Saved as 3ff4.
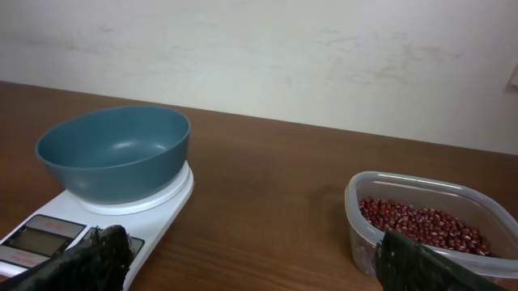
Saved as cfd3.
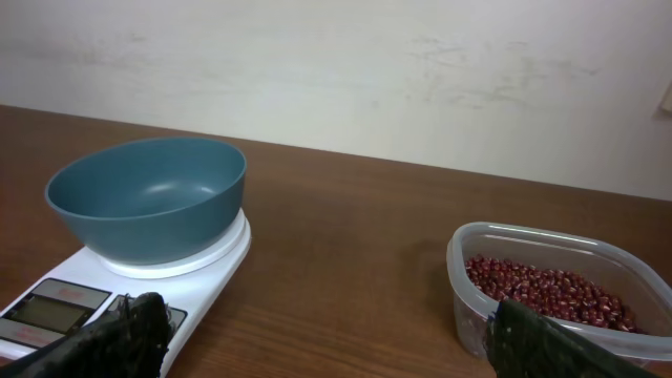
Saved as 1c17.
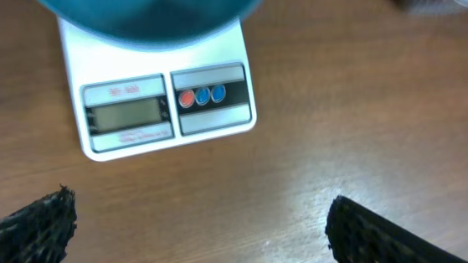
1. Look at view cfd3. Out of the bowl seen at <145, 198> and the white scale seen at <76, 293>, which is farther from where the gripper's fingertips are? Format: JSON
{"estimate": "bowl"}
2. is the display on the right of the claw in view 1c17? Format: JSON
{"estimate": false}
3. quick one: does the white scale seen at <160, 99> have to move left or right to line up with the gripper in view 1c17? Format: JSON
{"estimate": "right"}
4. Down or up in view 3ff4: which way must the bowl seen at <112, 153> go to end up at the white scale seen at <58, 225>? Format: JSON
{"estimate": "down"}
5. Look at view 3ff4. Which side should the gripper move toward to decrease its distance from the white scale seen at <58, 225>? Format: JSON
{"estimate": "left"}
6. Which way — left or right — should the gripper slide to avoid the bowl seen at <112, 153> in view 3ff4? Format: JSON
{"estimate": "right"}
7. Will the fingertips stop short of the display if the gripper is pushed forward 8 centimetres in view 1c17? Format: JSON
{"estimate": true}
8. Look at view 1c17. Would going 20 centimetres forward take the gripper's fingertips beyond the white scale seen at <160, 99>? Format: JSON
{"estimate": true}
